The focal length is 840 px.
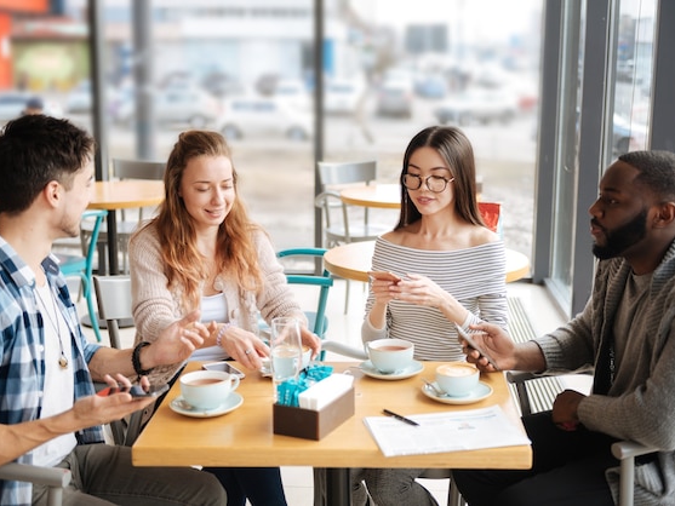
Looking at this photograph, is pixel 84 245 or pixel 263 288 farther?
pixel 84 245

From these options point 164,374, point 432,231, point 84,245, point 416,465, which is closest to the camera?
point 416,465

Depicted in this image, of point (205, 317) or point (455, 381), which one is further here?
point (205, 317)

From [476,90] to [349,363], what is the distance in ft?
15.1

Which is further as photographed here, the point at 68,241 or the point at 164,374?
the point at 68,241

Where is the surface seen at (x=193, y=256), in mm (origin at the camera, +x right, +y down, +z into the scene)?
(-425, 9, 2495)

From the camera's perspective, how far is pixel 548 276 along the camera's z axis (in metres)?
6.30

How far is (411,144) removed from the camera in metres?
2.65

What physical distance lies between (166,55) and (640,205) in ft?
17.7

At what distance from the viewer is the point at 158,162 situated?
5873 mm

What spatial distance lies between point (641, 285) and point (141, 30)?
5.49 meters

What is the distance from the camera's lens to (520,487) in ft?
6.47

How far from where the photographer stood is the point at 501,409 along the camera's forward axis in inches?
72.0

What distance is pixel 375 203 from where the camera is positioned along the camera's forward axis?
5.12 m

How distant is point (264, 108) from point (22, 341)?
5047 mm

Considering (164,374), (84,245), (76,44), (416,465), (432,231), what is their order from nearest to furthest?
(416,465), (164,374), (432,231), (84,245), (76,44)

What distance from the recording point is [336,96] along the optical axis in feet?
21.2

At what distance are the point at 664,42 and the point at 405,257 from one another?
1.31 meters

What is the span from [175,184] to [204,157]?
0.12 m

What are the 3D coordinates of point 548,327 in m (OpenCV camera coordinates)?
(1.30, 0.46, 5.16)

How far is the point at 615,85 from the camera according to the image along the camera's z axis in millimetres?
4519

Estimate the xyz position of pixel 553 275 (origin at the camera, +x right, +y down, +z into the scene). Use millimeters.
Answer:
(1598, 166, 6220)

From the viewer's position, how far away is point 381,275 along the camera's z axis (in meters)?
2.27
